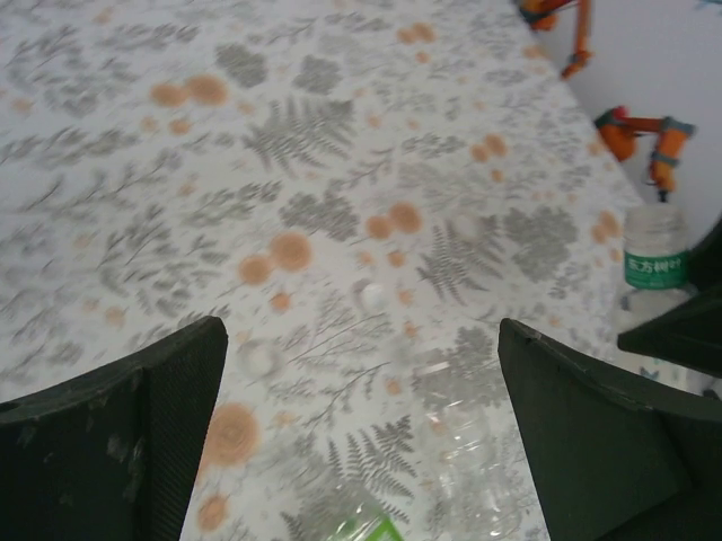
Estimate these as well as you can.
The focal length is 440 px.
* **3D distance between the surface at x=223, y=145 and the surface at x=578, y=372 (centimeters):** 41.8
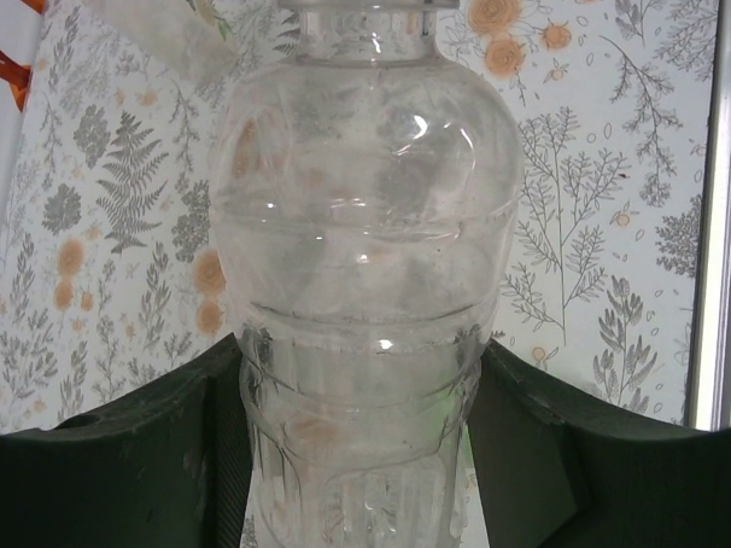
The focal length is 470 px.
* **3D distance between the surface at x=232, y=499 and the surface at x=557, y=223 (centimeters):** 29.4
